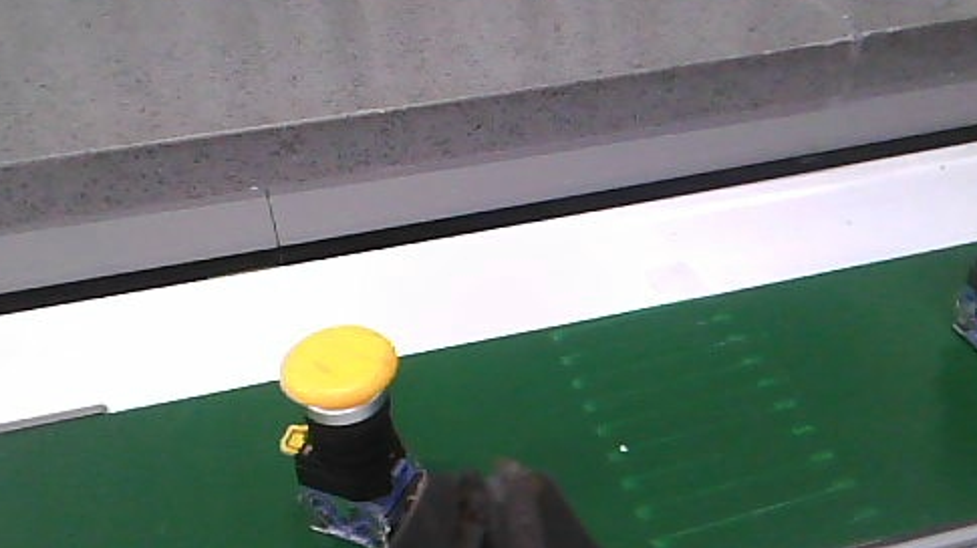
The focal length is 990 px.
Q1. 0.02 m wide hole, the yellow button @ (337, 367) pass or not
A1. no

